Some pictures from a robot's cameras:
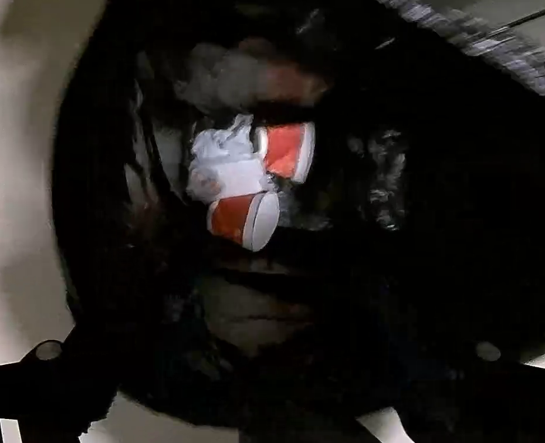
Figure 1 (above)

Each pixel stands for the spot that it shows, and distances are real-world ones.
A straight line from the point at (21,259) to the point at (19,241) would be 1.0 inches long.
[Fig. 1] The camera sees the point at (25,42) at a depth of 17.6 inches.
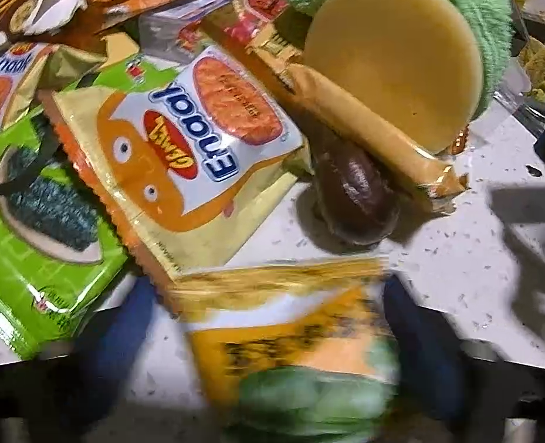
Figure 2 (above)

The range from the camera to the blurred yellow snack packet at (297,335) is 3.9 inches.
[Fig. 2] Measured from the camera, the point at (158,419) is 3.8 inches away.
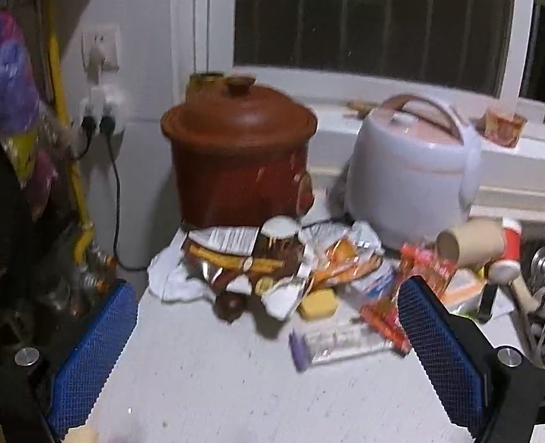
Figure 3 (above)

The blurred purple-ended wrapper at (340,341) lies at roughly 15.5 inches from the camera.
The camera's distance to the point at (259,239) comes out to 17.9 inches.
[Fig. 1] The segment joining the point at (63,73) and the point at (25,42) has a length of 4.3 inches.
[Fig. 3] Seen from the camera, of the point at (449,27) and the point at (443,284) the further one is the point at (449,27).
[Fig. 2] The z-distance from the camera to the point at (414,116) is 5.6 inches.
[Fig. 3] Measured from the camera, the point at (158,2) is 21.4 inches away.
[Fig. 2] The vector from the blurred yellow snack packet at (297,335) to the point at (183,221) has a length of 2.1 inches.
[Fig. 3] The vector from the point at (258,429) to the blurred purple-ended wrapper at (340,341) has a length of 5.4 inches.
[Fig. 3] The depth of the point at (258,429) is 12.6 inches.
